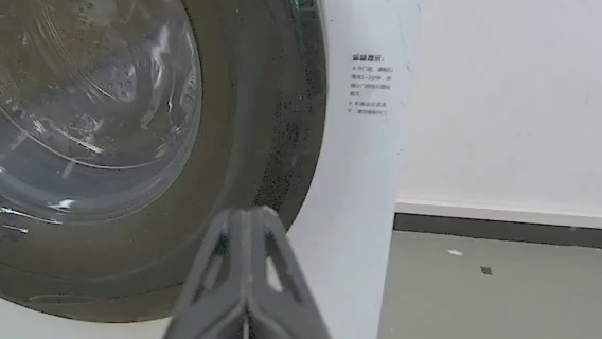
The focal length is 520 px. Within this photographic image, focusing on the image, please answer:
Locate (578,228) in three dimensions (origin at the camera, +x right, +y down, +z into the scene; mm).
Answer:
(496, 108, 991)

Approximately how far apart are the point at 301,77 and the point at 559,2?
60.1 centimetres

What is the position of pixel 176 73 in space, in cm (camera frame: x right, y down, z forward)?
(-11.2, -8.6, 46.2)

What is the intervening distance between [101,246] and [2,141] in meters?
0.160

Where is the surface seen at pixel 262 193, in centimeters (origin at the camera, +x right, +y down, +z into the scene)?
(-3.0, 1.9, 40.0)

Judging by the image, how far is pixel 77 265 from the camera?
477 millimetres

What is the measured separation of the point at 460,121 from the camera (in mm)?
903

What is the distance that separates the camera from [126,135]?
0.491m

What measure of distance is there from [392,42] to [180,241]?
0.236 meters

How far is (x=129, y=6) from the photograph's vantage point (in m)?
0.431

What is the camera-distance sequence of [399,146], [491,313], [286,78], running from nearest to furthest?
[286,78] → [399,146] → [491,313]

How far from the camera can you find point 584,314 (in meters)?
0.867

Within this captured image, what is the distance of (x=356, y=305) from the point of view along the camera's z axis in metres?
0.494

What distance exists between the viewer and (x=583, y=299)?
2.952ft

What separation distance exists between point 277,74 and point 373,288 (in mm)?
228

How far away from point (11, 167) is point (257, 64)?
31.1 cm

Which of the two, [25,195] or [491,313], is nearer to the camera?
[25,195]

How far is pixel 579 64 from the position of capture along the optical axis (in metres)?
0.839

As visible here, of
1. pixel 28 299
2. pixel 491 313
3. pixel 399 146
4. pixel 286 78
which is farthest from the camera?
pixel 491 313

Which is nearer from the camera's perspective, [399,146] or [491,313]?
[399,146]

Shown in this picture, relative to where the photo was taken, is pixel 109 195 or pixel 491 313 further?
pixel 491 313

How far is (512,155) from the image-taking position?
3.043ft

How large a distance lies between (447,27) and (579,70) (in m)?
0.210
